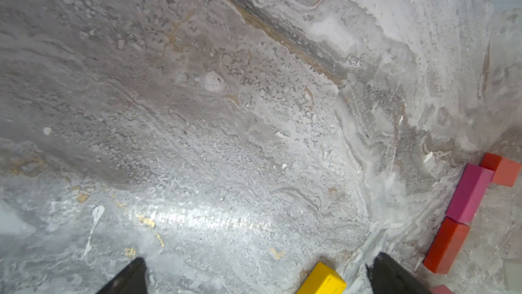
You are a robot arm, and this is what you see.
(1) Does a 6.4 cm opening suffice to grasp the pink block at pixel [477, 176] across its width? Return a boolean.
Solution: True
(2) Does a 5 cm opening suffice to grasp the red block at pixel [451, 235] across its width? Return a boolean.
Solution: True
